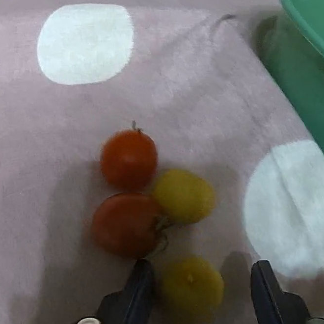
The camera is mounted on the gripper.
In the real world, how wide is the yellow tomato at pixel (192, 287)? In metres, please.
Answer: approx. 0.025 metres
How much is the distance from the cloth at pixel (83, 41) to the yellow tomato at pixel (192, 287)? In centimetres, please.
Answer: approx. 17.0 centimetres
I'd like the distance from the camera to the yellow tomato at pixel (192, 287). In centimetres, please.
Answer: approx. 10.6 centimetres
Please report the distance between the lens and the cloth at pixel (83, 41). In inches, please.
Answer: approx. 6.9 inches
